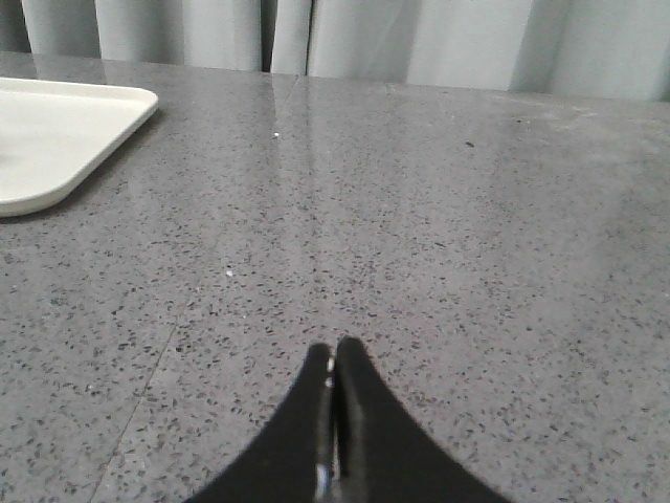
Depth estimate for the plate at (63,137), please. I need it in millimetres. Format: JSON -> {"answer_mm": 380}
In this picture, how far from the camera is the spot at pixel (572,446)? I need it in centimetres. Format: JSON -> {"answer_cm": 17.8}
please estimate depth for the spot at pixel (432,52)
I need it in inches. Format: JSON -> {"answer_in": 23.4}
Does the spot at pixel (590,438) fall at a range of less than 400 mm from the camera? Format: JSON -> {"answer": true}
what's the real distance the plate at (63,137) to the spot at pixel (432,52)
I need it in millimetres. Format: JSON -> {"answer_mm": 403}
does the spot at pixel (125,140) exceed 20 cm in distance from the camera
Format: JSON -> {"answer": true}
